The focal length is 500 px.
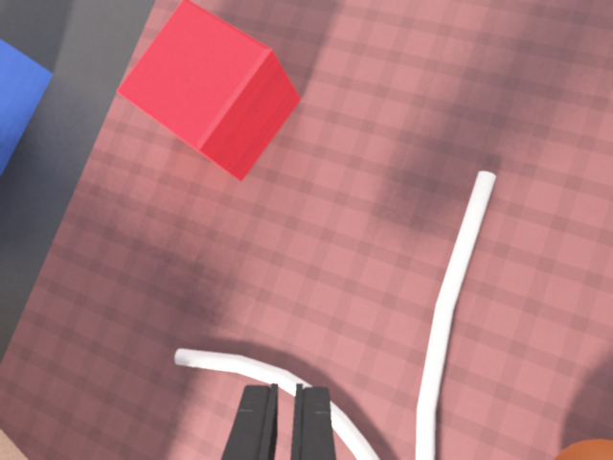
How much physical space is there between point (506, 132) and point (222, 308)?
4.21 inches

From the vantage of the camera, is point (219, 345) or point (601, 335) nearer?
point (601, 335)

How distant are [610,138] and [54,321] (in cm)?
19.4

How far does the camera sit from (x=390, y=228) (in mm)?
159

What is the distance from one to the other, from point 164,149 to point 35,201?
0.06 metres

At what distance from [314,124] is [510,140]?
0.208 feet

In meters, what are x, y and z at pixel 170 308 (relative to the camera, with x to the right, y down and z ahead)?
(-0.047, 0.027, 0.173)

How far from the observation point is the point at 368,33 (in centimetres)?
17.4

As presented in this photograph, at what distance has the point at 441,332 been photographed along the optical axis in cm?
14.5

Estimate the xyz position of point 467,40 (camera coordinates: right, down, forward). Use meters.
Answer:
(0.053, -0.062, 0.164)

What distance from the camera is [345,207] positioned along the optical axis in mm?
164

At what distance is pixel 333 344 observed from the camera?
157mm

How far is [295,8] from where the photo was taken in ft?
0.60

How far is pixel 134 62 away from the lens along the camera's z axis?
0.20 m

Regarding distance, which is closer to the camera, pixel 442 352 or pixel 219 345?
pixel 442 352

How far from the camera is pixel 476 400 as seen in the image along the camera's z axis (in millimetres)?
144

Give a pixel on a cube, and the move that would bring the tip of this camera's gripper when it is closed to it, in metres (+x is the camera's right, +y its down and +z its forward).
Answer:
[213, 88], offset (-0.022, -0.081, 0.029)

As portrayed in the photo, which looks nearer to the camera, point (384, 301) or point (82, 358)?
point (384, 301)
